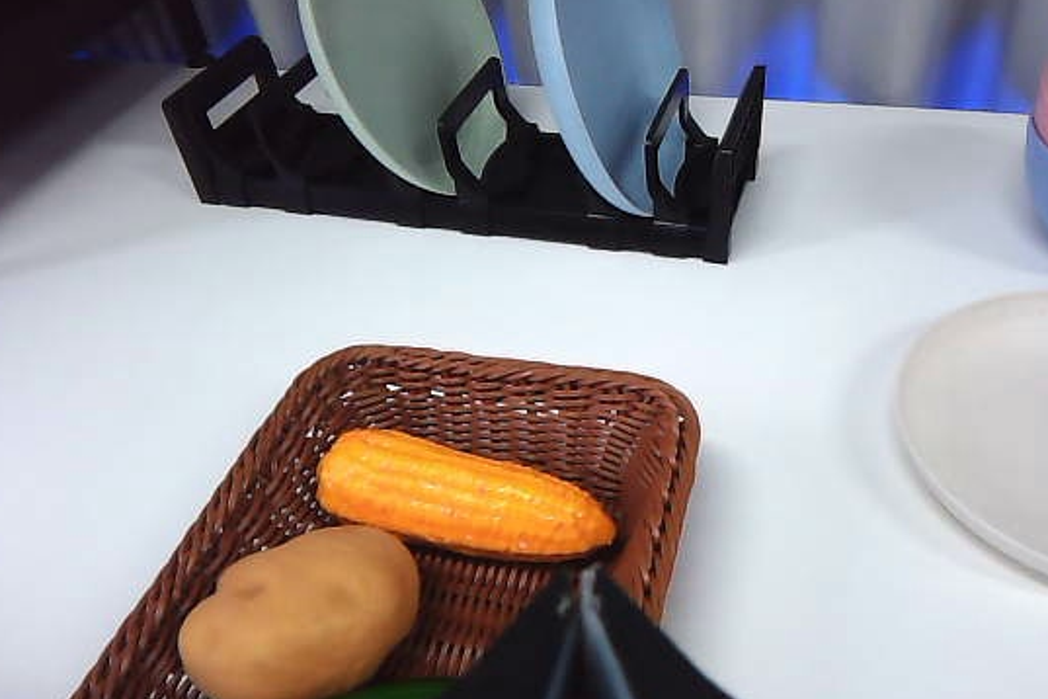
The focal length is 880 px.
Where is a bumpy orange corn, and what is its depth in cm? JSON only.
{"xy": [459, 494], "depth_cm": 37.4}
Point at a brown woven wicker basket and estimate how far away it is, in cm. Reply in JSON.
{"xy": [490, 397], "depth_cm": 42.2}
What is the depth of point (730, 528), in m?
0.42
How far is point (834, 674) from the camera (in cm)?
36.5
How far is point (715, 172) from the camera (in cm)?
53.9
